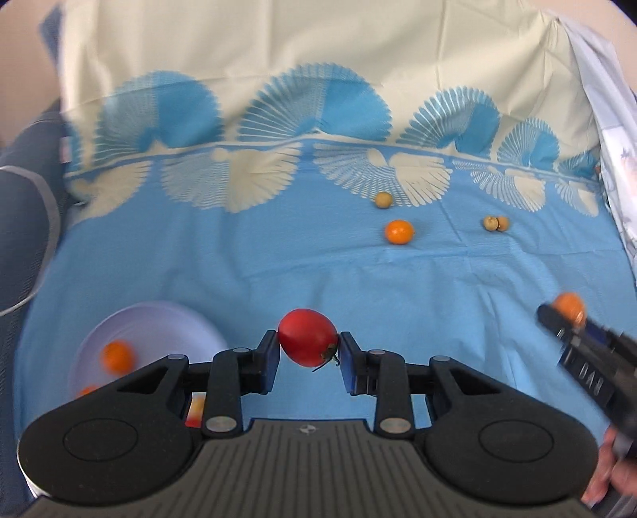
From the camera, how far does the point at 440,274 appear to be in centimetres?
37.6

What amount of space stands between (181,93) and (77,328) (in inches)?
15.61

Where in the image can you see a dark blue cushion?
(28, 222)

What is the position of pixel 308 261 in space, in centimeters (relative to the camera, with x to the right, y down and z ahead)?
(-0.2, -0.8, 37.6)

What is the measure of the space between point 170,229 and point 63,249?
203 millimetres

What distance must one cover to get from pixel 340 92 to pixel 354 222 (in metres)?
0.24

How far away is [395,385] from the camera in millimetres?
77

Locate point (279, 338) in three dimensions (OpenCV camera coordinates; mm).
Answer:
(-14, 34, 138)

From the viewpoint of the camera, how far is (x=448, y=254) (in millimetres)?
396

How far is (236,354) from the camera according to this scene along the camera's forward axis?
0.322 feet

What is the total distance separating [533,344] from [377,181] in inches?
14.06

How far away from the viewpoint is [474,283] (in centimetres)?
36.8

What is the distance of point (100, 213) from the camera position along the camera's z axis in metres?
0.41

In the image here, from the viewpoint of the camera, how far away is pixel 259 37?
364 millimetres

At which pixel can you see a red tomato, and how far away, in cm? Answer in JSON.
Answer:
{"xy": [307, 337], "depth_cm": 13.2}

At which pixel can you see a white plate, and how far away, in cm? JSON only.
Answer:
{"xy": [167, 323], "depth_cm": 29.8}

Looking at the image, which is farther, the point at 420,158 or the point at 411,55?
the point at 420,158

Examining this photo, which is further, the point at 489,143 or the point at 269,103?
the point at 489,143

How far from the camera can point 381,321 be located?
1.090 ft

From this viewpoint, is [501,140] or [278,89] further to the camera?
[501,140]
